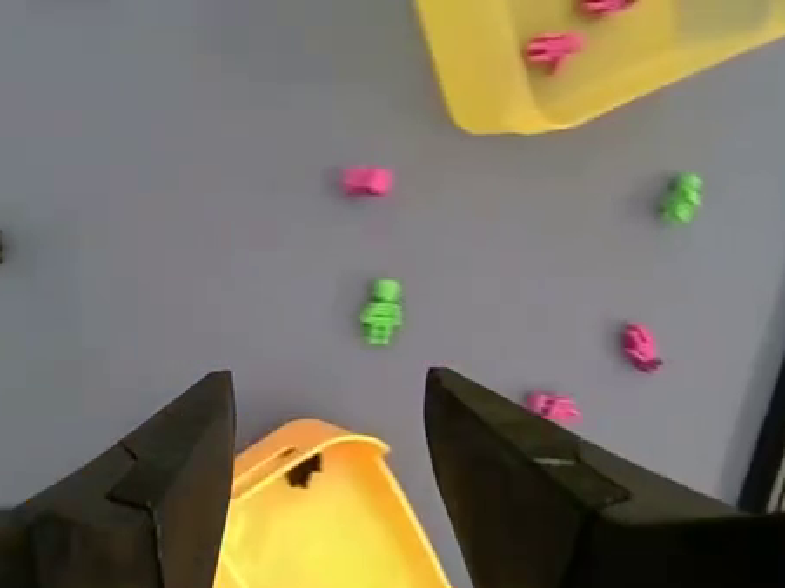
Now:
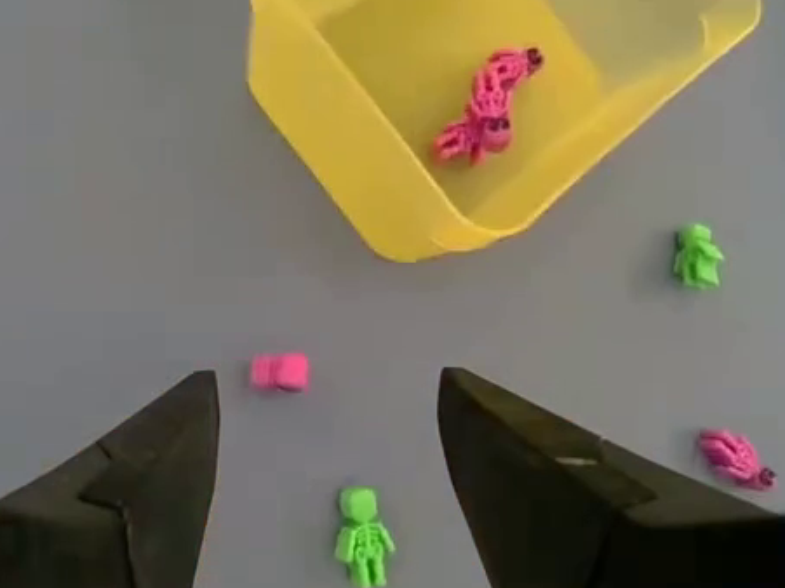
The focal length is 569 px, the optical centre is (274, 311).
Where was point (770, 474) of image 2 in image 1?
[659, 362]
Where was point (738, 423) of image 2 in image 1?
[653, 322]
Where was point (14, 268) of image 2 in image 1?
[200, 49]
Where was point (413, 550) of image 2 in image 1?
[409, 332]
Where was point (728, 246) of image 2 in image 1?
[707, 197]
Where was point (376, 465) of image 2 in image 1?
[404, 270]
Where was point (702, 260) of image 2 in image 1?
[683, 202]
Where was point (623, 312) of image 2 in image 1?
[610, 222]
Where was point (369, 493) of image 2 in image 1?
[395, 284]
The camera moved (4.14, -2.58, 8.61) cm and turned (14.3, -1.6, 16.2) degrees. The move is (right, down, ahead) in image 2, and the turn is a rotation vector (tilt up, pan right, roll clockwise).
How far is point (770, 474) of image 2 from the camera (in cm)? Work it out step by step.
Match in image 1: (659, 362)
Lens distortion: small
With the camera's turn undone = (659, 362) rotated by (-14.3, 1.6, -16.2) degrees = (714, 391)
Disparity in y = 391 - 474 = -83 px
Pixels from centre = 391 - 311 = 80 px
Depth = (focal length * move down - pixels from centre * move ahead) / disparity = (569 * (-2.58) - 80 * 8.61) / (-83) = (-1468.02 - 688.8) / (-83) = -2156.82 / (-83) = 26.0 cm
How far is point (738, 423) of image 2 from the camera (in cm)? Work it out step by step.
Match in image 1: (653, 322)
Lens distortion: small
With the camera's turn undone = (653, 322) rotated by (-14.3, 1.6, -16.2) degrees = (689, 353)
Disparity in y = 353 - 423 = -70 px
Pixels from centre = 353 - 311 = 42 px
Depth = (focal length * move down - pixels from centre * move ahead) / disparity = (569 * (-2.58) - 42 * 8.61) / (-70) = (-1468.02 - 361.62) / (-70) = -1829.64 / (-70) = 26.1 cm
